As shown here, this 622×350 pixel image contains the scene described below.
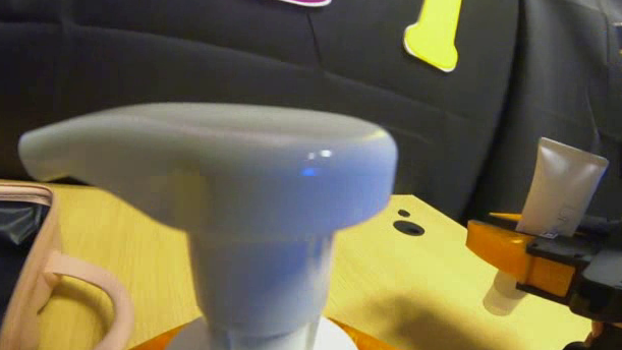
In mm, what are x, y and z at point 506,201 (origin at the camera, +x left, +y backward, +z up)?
(-548, -790, -83)

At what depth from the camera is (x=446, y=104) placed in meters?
0.606

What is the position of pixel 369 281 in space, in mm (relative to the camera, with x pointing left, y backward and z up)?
(-78, -397, -155)

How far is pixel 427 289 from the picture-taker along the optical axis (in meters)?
0.403

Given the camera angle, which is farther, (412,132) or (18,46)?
(412,132)

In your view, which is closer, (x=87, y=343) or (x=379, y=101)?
(x=87, y=343)

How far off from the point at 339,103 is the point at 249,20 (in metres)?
0.188

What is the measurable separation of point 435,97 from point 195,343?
60.9cm

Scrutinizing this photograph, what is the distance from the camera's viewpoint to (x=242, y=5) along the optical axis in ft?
1.110

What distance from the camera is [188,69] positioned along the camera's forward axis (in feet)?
1.117

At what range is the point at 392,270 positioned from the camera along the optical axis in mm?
434

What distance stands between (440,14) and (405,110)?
22.5 cm

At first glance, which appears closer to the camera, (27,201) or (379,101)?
(27,201)

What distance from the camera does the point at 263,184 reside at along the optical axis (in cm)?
4.6

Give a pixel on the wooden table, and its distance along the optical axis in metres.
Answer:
[428, 290], 0.401 metres

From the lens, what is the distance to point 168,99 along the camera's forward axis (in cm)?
34.4

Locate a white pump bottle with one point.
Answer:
(249,249)

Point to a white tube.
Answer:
(561, 193)

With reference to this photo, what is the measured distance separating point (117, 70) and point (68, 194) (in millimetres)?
234

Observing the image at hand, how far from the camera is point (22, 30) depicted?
21.5 cm
